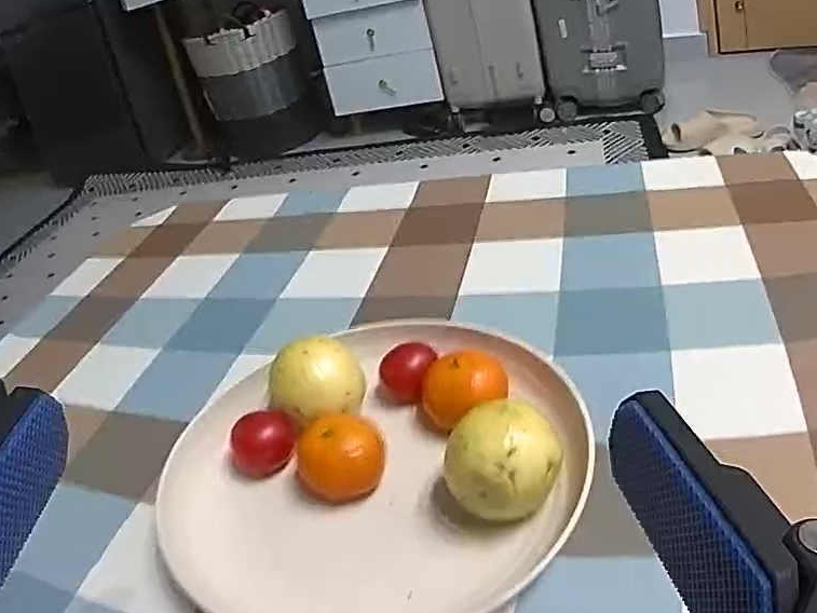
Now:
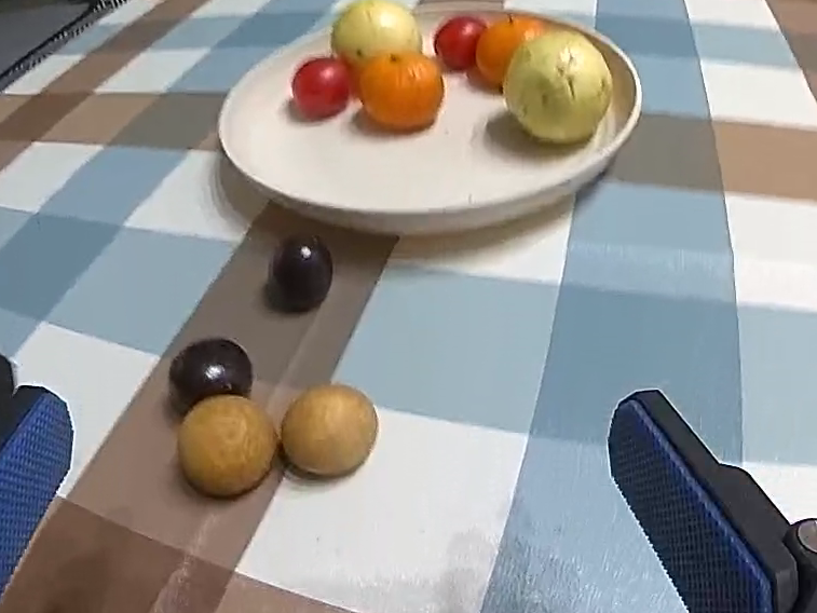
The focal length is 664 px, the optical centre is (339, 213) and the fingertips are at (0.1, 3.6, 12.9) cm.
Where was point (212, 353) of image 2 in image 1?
out of view
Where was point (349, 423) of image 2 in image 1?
out of view
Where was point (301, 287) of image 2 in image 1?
out of view
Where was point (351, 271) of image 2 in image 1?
out of view
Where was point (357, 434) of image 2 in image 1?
out of view
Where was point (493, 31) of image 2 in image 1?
[441, 370]
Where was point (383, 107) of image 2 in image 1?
[321, 481]
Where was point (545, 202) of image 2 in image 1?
[486, 612]
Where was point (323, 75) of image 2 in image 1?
[262, 433]
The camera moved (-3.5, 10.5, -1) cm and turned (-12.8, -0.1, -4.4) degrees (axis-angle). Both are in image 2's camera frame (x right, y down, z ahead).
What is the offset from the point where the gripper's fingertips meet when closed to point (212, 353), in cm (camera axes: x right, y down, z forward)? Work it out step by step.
Match in image 1: out of view, so can't triangulate
Depth by eye ≈ 20.3 cm
Right of the camera ≈ -4.0 cm
Down from the camera ≈ 4.4 cm
Offset = (right, down, depth) - fingertips = (-4.0, 4.4, 20.3) - (0.1, 3.6, 12.9) = (-4.1, 0.8, 7.4) cm
If I closed now, would that point be between the fingertips? no
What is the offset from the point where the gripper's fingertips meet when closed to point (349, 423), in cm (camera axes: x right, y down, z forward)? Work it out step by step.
Match in image 1: out of view, so can't triangulate
Depth by eye ≈ 17.7 cm
Right of the camera ≈ 0.3 cm
Down from the camera ≈ 5.8 cm
Offset = (right, down, depth) - fingertips = (0.3, 5.8, 17.7) - (0.1, 3.6, 12.9) = (0.2, 2.2, 4.8) cm
If I closed now, would that point be between the fingertips? no
